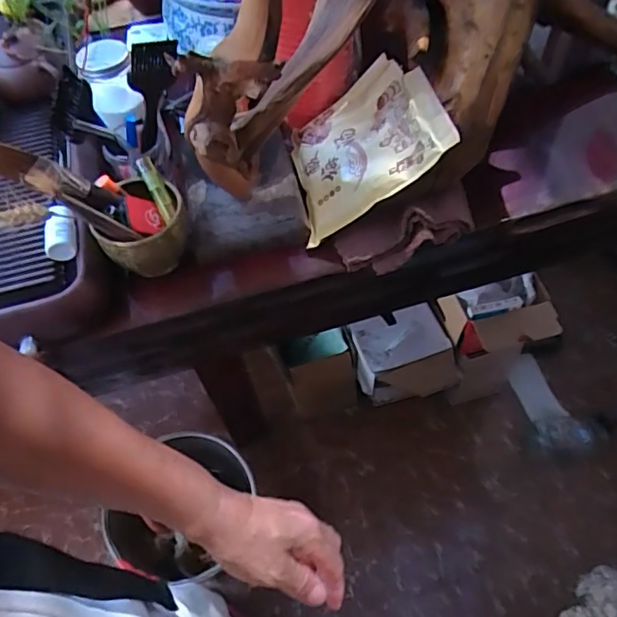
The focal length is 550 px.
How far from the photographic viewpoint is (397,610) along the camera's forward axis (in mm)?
1007

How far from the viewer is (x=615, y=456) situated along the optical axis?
1.17 meters

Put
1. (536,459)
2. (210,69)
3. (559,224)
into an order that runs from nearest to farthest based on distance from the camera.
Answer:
(210,69), (559,224), (536,459)

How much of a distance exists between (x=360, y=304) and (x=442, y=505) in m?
0.69

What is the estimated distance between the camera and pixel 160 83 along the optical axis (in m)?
0.53

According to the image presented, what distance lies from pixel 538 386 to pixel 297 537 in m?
0.99

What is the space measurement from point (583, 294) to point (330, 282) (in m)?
1.04

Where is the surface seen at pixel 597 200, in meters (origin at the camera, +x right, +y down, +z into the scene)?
(0.301, -0.112, 0.573)

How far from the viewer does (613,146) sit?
113.3 cm

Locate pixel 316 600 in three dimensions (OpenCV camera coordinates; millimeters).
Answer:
(6, 212, 400)

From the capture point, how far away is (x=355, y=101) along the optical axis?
0.59 metres

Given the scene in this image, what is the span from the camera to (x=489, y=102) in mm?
491

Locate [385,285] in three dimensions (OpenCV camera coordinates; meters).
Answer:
(0.080, -0.024, 0.571)

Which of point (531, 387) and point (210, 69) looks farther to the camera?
point (531, 387)

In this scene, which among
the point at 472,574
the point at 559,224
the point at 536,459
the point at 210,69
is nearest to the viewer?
the point at 210,69

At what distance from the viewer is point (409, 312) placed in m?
1.04

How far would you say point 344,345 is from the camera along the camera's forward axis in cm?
107.3

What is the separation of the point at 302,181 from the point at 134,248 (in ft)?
0.65

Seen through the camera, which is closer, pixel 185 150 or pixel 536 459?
pixel 185 150

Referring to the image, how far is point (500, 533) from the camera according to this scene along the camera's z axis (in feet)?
3.58

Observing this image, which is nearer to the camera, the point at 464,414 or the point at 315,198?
the point at 315,198

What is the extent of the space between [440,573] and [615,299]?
2.501 feet

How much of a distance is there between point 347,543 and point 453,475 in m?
0.26
